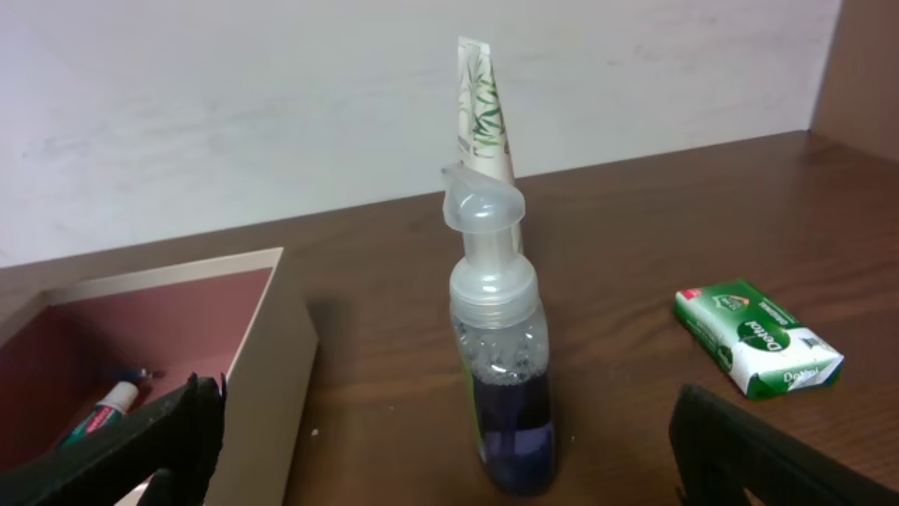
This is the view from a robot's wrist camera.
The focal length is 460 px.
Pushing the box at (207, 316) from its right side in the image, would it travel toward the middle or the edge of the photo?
The edge

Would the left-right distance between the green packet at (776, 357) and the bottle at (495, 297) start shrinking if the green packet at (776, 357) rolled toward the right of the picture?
No

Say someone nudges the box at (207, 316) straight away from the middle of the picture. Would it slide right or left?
Left

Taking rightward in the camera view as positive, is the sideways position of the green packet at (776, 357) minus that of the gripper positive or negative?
Positive

